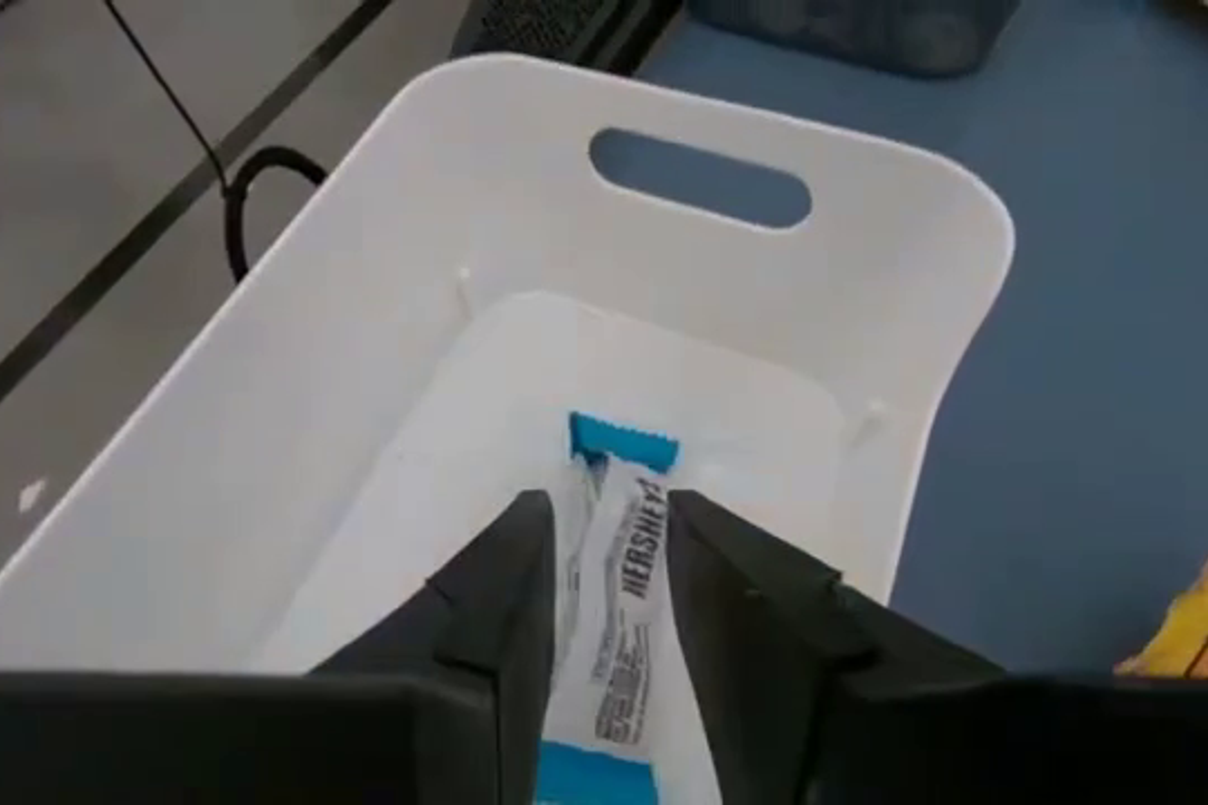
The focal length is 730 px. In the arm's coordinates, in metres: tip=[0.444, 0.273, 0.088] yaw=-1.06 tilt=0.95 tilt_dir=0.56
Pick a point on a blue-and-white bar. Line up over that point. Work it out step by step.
Blue-and-white bar: pixel (614, 586)
Where the gripper would land: (615, 644)
Gap right in the picture ~ 0.000 m
Gap up in the picture ~ 0.013 m
Picture right, in the arm's axes = (cos(yaw), sin(yaw)) = (cos(-1.06), sin(-1.06)) = (0.489, -0.872)
Picture up, in the arm's axes = (-sin(yaw), cos(yaw)) = (0.872, 0.489)
Move = gap right * picture right + gap up * picture up = 0.000 * (0.489, -0.872) + 0.013 * (0.872, 0.489) = (0.011, 0.006) m
Target = tip + move = (0.444, 0.273) + (0.011, 0.006) = (0.455, 0.279) m
Length of the move = sqrt(0.011**2 + 0.006**2) = 0.013 m
Lined up before moving (within 0.02 m)? 0.013 < 0.02, so yes
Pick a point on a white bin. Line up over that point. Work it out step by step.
White bin: pixel (900, 336)
Where the gripper would land: (615, 644)
Gap right in the picture ~ 0.069 m
Gap up in the picture ~ 0.062 m
Picture right, in the arm's axes = (cos(yaw), sin(yaw)) = (cos(-1.06), sin(-1.06)) = (0.489, -0.872)
Picture up, in the arm's axes = (-sin(yaw), cos(yaw)) = (0.872, 0.489)
Move = gap right * picture right + gap up * picture up = 0.069 * (0.489, -0.872) + 0.062 * (0.872, 0.489) = (0.088, -0.030) m
Target = tip + move = (0.444, 0.273) + (0.088, -0.030) = (0.532, 0.243) m
Length of the move = sqrt(0.088**2 + (-0.030)**2) = 0.093 m
Lined up before moving (within 0.02 m)? 0.093 >= 0.02, so no
